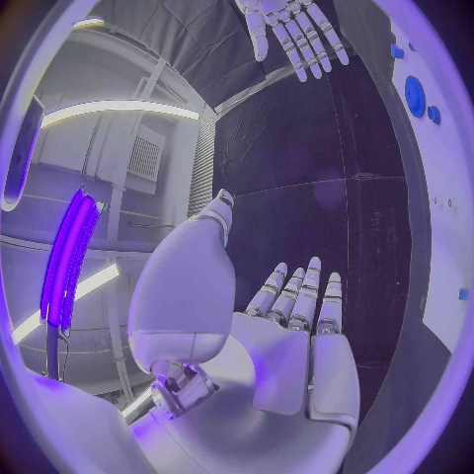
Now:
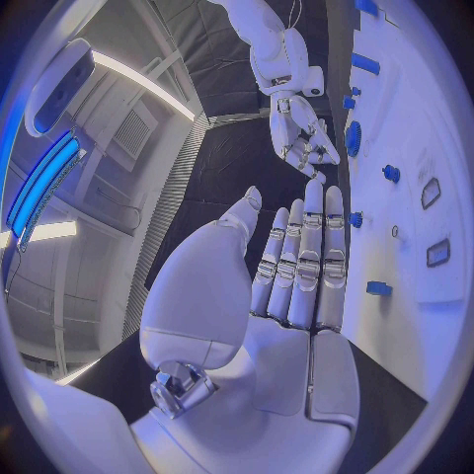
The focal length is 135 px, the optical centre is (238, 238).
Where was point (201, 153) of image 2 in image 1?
[218, 147]
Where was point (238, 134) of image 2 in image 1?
[250, 112]
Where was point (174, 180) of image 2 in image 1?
[198, 185]
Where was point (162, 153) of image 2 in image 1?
[178, 163]
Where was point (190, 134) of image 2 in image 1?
[200, 134]
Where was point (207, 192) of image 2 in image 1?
[236, 184]
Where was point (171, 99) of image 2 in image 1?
[170, 109]
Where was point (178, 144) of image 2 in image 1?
[191, 148]
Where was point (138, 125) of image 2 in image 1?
[148, 149]
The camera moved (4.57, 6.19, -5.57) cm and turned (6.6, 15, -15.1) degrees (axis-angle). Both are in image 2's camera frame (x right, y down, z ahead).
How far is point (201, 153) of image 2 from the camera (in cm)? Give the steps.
Same point in image 1: (218, 147)
Lens distortion: too large to triangulate
Depth by eye: about 126.7 cm
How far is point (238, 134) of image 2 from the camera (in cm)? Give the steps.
Same point in image 1: (250, 112)
Lens distortion: too large to triangulate
Depth by eye: about 110.1 cm
